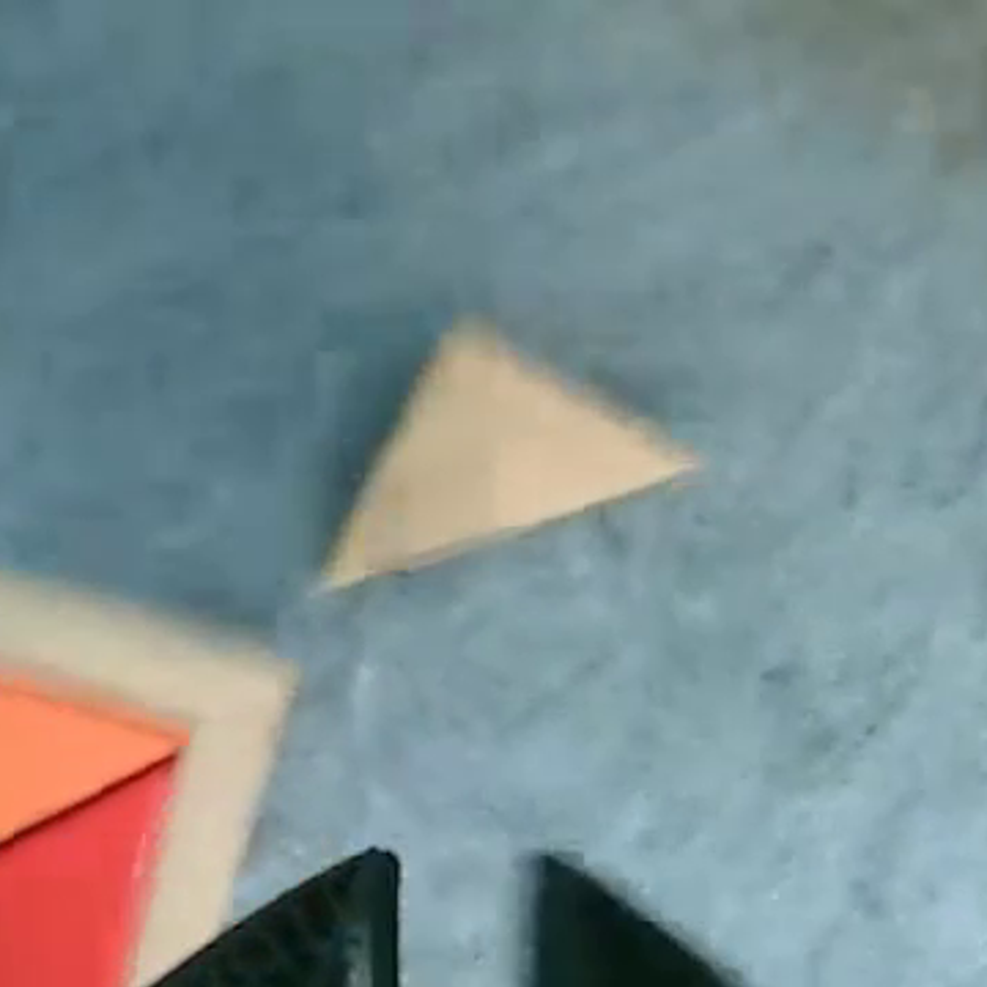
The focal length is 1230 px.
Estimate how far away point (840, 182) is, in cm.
14.9
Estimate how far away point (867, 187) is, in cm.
14.9
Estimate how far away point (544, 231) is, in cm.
14.9
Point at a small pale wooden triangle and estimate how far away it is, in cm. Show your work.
Position in the image: (503, 451)
Opposite edges: (445, 338), (510, 531)
Apparent size = √((510 − 445)² + (531 − 338)²) = 204 px
Physical size ≈ 2.4 cm
Depth = focal length × physical size ÷ apparent size = 1230 × 2.4 ÷ 204 = 14.5 cm
